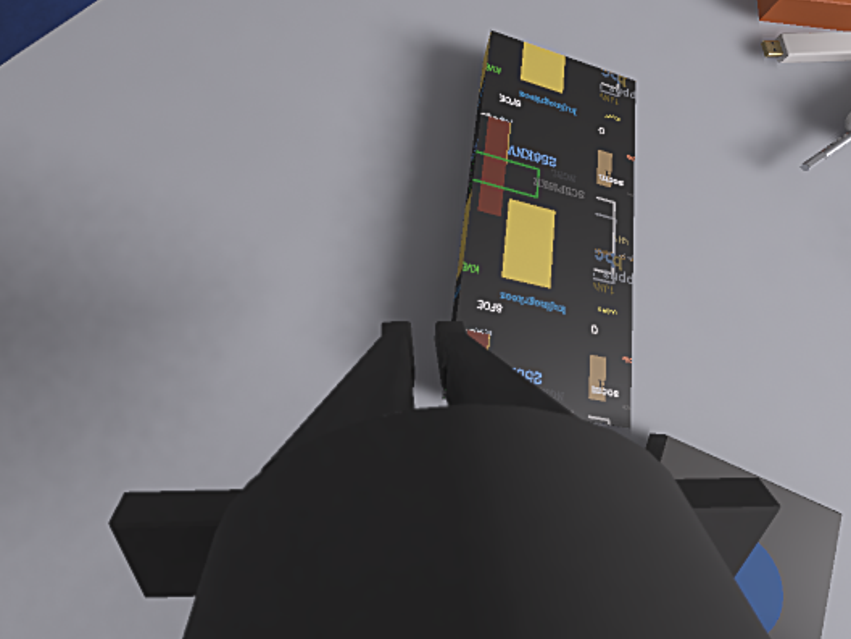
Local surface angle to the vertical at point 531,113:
76 deg
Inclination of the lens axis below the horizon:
78 deg
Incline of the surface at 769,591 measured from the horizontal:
0 deg
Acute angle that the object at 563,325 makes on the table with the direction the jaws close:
81 deg
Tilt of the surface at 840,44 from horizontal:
3 deg
